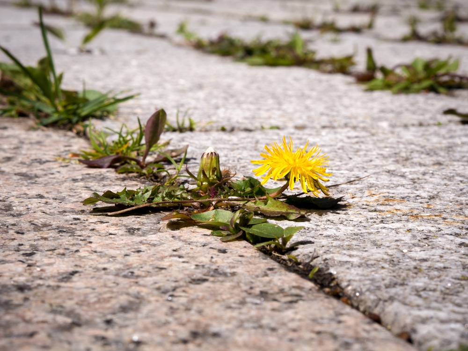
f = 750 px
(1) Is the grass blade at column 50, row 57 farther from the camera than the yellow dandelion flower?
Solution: Yes.
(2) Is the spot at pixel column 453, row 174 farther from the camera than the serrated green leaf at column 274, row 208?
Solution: Yes.
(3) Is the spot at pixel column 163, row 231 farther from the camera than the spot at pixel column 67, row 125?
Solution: No.
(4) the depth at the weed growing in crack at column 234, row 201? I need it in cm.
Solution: 34.8cm.
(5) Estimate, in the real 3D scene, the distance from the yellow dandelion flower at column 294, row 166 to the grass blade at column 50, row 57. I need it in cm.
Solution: 22.3cm.
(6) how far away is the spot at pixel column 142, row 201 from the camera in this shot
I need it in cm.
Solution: 35.0cm.
